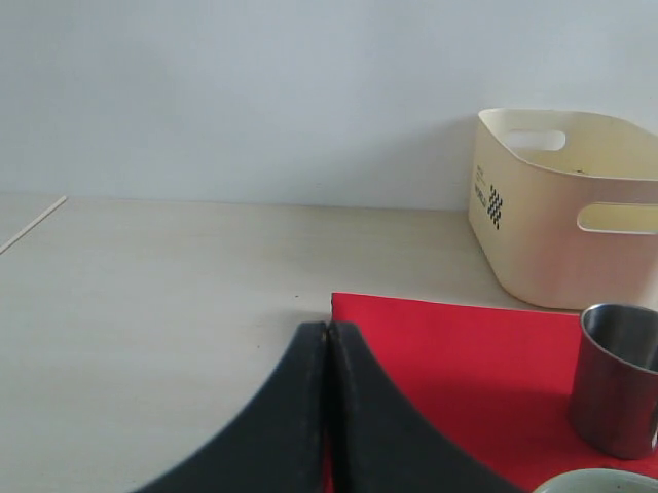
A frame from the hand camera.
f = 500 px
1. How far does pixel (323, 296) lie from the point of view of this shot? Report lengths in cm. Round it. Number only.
50
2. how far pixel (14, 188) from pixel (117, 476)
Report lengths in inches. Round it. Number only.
21
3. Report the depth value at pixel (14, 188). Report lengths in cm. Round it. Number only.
71
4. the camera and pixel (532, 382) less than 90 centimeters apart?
Yes
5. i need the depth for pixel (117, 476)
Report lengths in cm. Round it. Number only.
32
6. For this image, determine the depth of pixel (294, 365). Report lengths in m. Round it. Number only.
0.09
